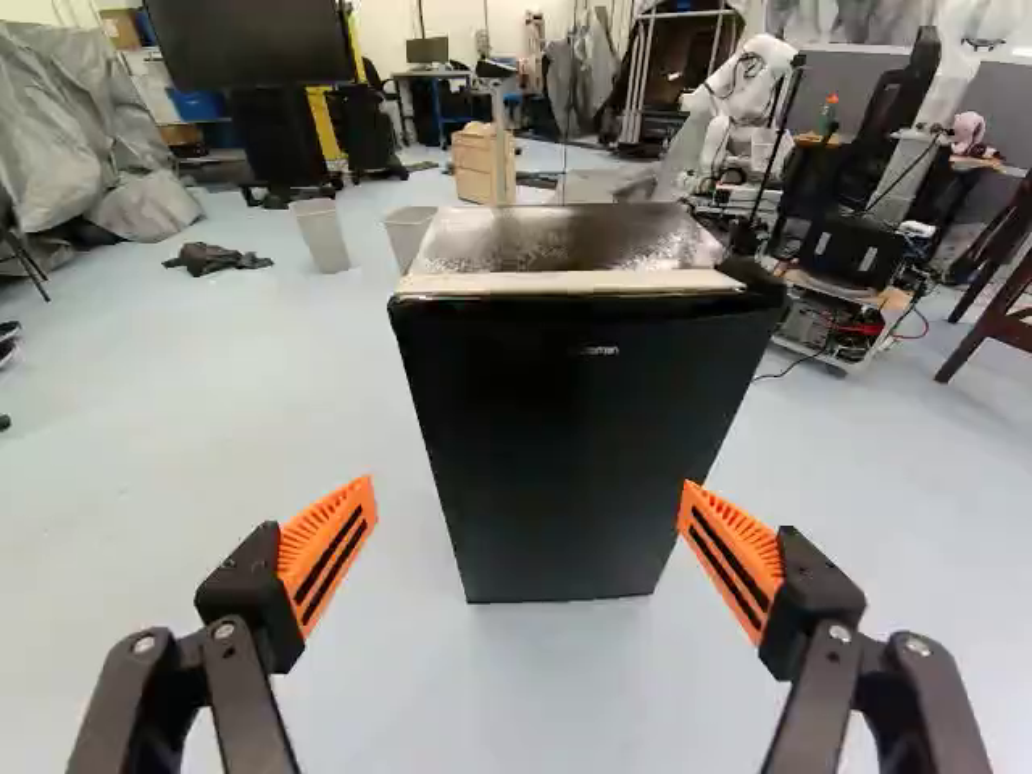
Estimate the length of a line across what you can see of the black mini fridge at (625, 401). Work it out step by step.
Real size: about 45.8 cm
Edges: (414, 407), (741, 398)
Size in pixels = sqrt((741 - 414)^2 + (407 - 398)^2) = 327 px
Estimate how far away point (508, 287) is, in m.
0.463
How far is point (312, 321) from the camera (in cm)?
200.1
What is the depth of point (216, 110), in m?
4.010
